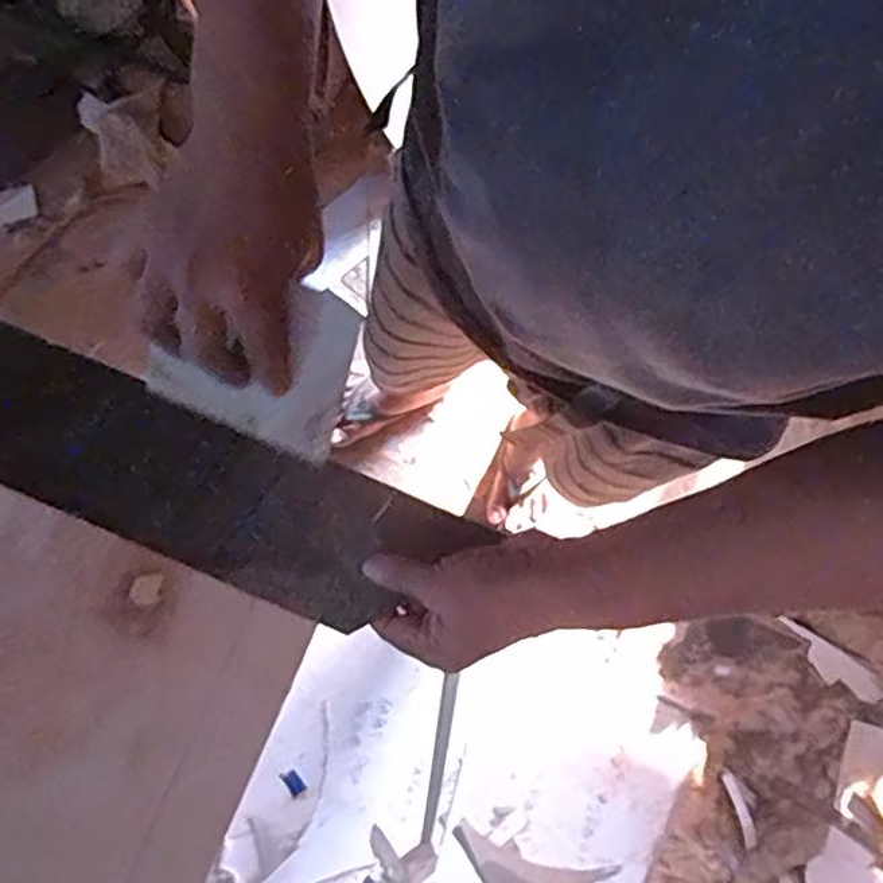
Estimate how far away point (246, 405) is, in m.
0.479
